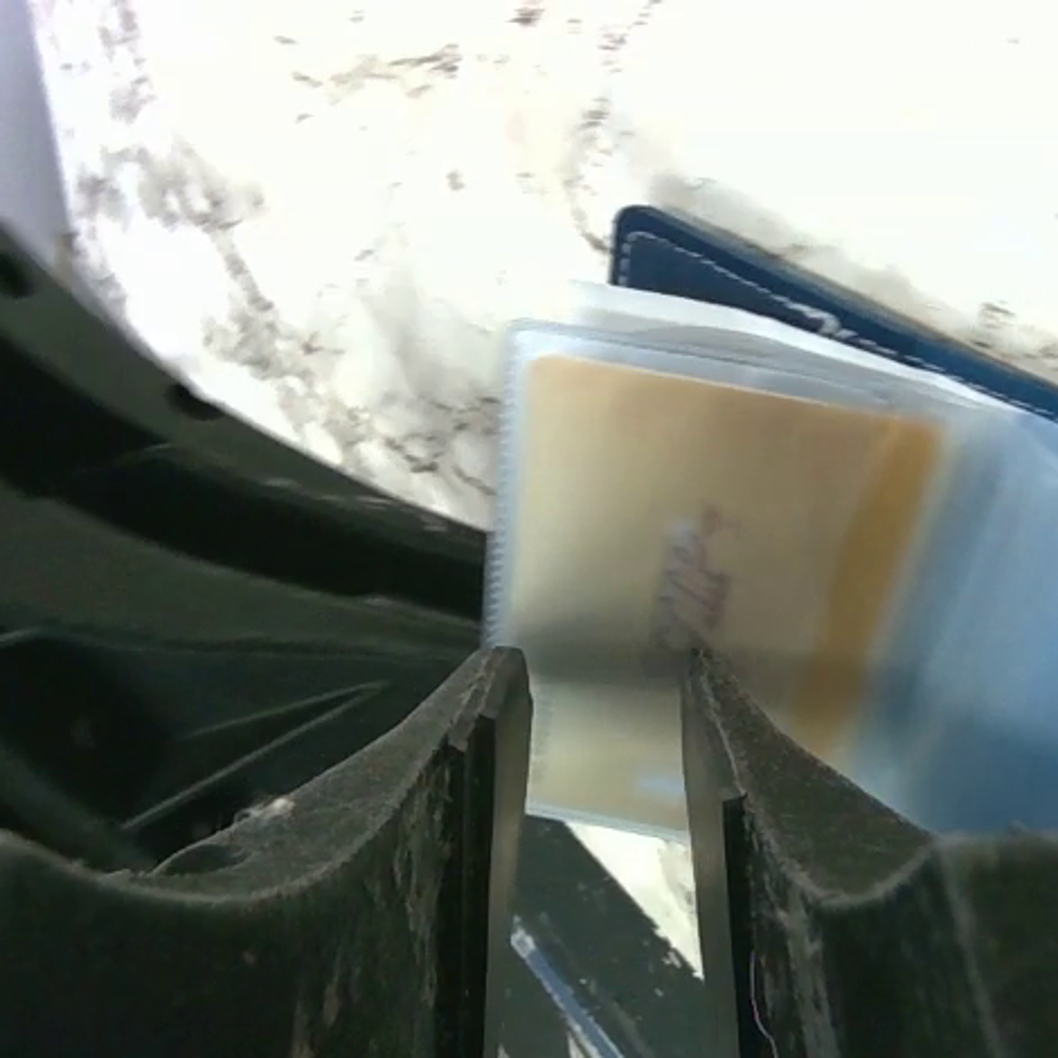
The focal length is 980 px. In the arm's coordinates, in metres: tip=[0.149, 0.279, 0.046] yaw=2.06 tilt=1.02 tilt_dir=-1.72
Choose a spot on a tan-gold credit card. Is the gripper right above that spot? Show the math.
Tan-gold credit card: pixel (719, 505)
Spot straight below the gripper: (609, 667)
Gap right in the picture: about 0.014 m
Gap up in the picture: about 0.028 m
Picture right, in the arm's axes = (cos(yaw), sin(yaw)) = (cos(2.06), sin(2.06)) = (-0.470, 0.883)
Picture up, in the arm's axes = (-sin(yaw), cos(yaw)) = (-0.883, -0.470)
Move = gap right * picture right + gap up * picture up = 0.014 * (-0.470, 0.883) + 0.028 * (-0.883, -0.470) = (-0.031, -0.001) m
Target = tip + move = (0.149, 0.279) + (-0.031, -0.001) = (0.118, 0.278) m
Length of the move = sqrt((-0.031)^2 + (-0.001)^2) = 0.031 m
Lined up (within 0.02 m)? 0.031 >= 0.02, so no
